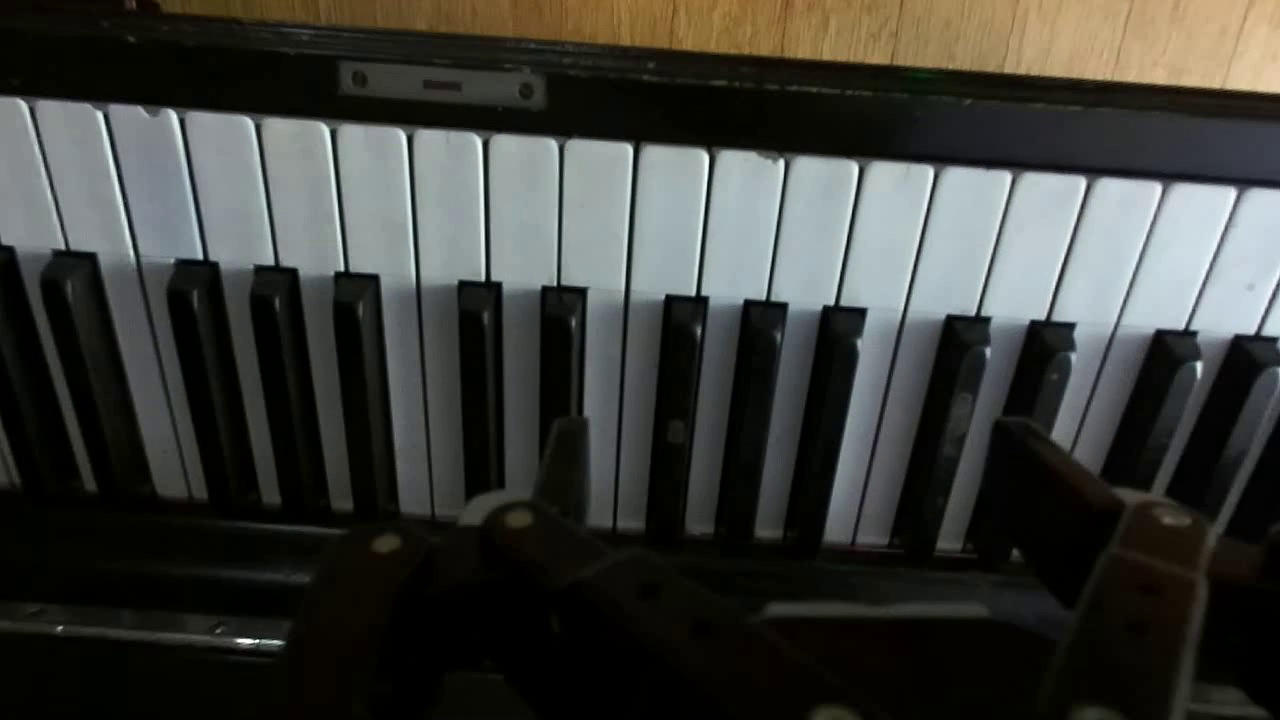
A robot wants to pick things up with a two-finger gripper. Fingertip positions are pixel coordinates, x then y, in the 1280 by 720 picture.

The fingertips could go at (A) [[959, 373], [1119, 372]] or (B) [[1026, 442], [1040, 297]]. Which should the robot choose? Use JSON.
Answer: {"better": "B", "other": "blocked"}

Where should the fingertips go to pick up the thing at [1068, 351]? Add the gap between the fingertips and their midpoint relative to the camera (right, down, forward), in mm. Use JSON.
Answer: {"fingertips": [[1001, 459], [1088, 269]], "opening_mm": 71, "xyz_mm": [134, 3, 246]}

